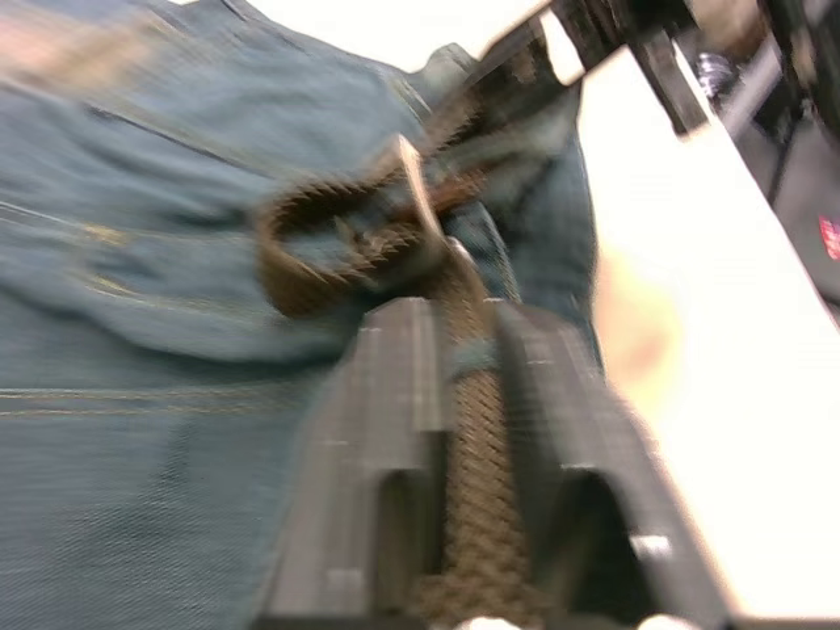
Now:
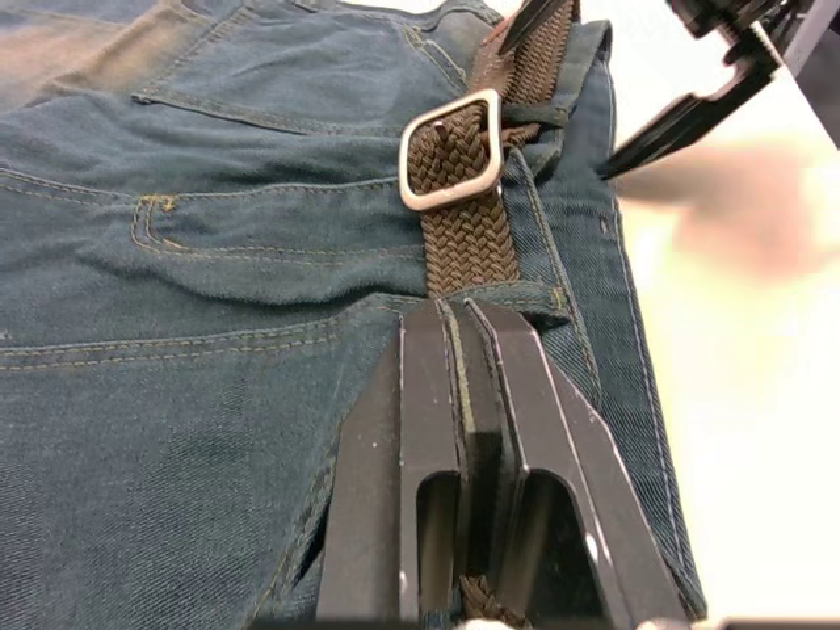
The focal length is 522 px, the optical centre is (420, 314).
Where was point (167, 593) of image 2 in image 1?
out of view
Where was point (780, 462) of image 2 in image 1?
[748, 597]
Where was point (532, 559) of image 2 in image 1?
on the gripper
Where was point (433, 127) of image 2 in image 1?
moved
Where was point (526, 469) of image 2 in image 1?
on the gripper
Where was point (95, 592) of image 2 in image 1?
out of view
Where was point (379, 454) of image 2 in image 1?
on the gripper
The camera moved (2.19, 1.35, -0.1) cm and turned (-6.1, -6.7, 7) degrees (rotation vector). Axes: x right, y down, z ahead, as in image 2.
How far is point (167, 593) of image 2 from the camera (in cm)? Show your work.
Match in image 1: out of view, so can't triangulate
Depth by eye ~ 14.0 cm
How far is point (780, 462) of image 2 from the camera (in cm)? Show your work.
Match in image 1: (748, 597)
Lens distortion: small
Corrected for the turn = (748, 597) rotated by (6.1, 6.7, -7) degrees = (852, 503)
Disparity in x = 852 - 780 = 72 px
Pixels from centre = 852 - 420 = 432 px
Depth = (focal length * move right - pixels from centre * move ahead) / disparity = (522 * 2.19 - 432 * (-0.1)) / 72 = (1143.18 - (-43.2)) / 72 = 1186.38 / 72 = 16.5 cm
